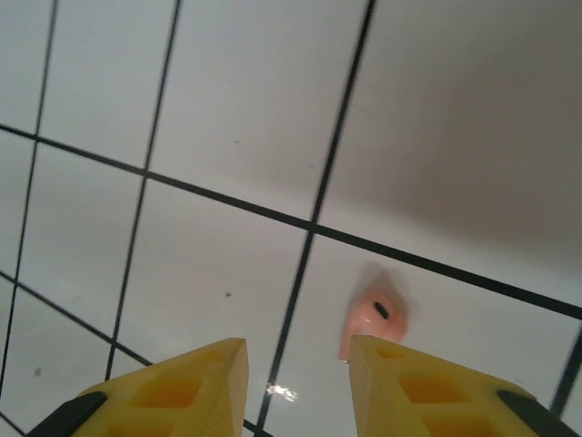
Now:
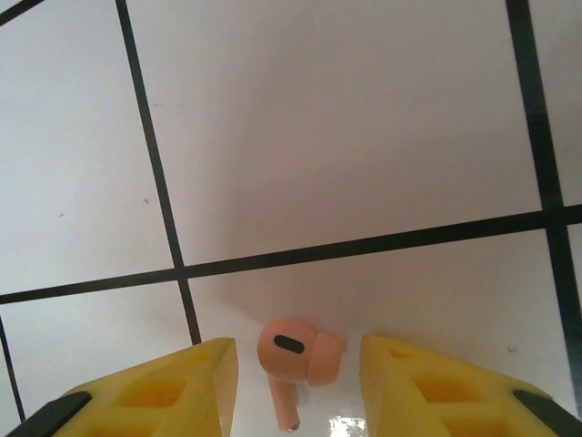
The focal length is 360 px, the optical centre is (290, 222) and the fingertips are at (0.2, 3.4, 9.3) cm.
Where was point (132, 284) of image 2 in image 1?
[267, 215]
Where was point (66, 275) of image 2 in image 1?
[215, 184]
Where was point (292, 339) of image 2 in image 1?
[384, 309]
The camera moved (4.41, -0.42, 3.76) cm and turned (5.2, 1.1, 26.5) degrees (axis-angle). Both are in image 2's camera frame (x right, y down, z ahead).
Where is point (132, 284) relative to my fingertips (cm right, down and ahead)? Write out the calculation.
Match in image 1: (267, 215)
Lens distortion: small
Corrected for the turn = (267, 215) rotated by (-5.2, -1.1, -26.5) degrees = (267, 259)
Shift in x = 267 − 132 = 135 px
Pixels from centre = 267 − 290 = -23 px
Depth = (focal length × move right − pixels from centre × move ahead) ÷ shift = (360 × 4.41 − (-23) × 3.76) ÷ 135 = (1587.6 − (-86.48)) ÷ 135 = 1674.08 ÷ 135 = 12.4 cm
Right of the camera = (x − centre x) × depth ÷ focal length = (132 − 290) × 12.4 ÷ 360 = -5.4 cm
Down from the camera = (y − centre y) × depth ÷ focal length = (284 − 222) × 12.4 ÷ 360 = 2.1 cm
Offset = (right, down, depth) − fingertips = (-5.4, 2.1, 12.4) − (0.2, 3.4, 9.3) = (-5.6, -1.3, 3.1) cm
Between the fingers? no
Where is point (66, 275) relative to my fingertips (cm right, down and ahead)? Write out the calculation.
Match in image 1: (215, 184)
Lens distortion: small
Corrected for the turn = (215, 184) rotated by (-5.2, -1.1, -26.5) degrees = (206, 255)
Shift in x = 206 − 66 = 140 px
Pixels from centre = 206 − 290 = -84 px
Depth = (focal length × move right − pixels from centre × move ahead) ÷ shift = (360 × 4.41 − (-84) × 3.76) ÷ 140 = (1587.6 − (-315.84)) ÷ 140 = 1903.44 ÷ 140 = 13.6 cm
Right of the camera = (x − centre x) × depth ÷ focal length = (66 − 290) × 13.6 ÷ 360 = -8.5 cm
Down from the camera = (y − centre y) × depth ÷ focal length = (275 − 222) × 13.6 ÷ 360 = 2.0 cm
Offset = (right, down, depth) − fingertips = (-8.5, 2.0, 13.6) − (0.2, 3.4, 9.3) = (-8.7, -1.4, 4.3) cm
Between the fingers? no
